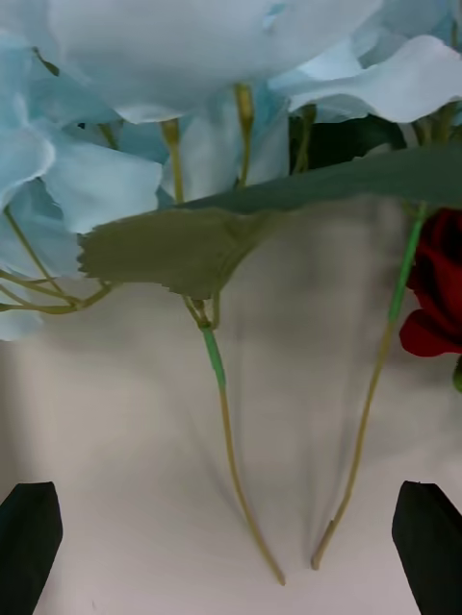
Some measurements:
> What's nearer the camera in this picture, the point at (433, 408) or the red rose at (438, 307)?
red rose at (438, 307)
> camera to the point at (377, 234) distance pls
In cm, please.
18
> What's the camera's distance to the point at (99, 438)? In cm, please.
18
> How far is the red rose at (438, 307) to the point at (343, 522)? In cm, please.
14
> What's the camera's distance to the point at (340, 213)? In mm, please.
179
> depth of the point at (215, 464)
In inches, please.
8
